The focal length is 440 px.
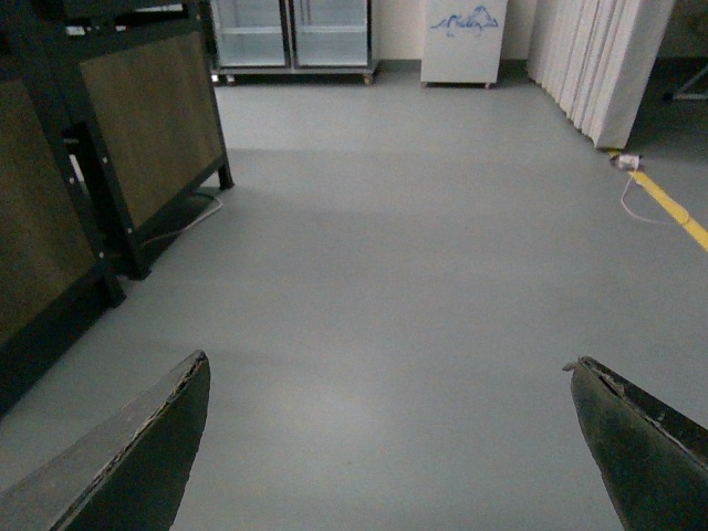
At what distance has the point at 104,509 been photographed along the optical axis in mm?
64

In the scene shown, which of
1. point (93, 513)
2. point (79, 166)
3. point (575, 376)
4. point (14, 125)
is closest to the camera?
point (93, 513)

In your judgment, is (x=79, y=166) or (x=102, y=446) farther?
(x=79, y=166)

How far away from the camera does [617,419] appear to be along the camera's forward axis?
0.084 m

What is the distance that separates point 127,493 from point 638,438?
0.289 feet

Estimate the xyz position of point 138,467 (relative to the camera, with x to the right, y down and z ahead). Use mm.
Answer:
(-35, 32, 72)

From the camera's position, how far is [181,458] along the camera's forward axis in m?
0.086

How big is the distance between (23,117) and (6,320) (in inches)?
15.73

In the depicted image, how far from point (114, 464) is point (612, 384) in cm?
9.0

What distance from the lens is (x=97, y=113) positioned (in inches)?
40.39

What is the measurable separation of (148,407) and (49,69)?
3.610 ft

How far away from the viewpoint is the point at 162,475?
0.259 ft

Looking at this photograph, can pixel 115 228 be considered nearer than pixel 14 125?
No

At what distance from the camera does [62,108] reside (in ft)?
3.068

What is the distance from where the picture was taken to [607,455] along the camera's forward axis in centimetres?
8.7

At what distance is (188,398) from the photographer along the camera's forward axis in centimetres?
8.6

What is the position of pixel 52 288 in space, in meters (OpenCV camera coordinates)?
(-0.654, 0.038, 0.946)
